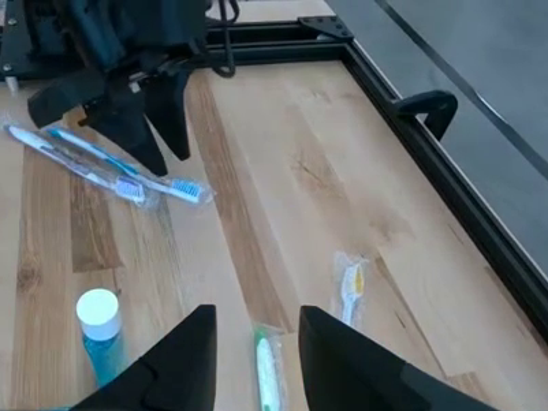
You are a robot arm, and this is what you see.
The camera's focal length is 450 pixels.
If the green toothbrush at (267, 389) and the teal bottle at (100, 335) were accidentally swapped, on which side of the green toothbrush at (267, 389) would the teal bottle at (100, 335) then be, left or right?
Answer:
right
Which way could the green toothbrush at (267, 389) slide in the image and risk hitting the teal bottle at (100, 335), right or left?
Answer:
left
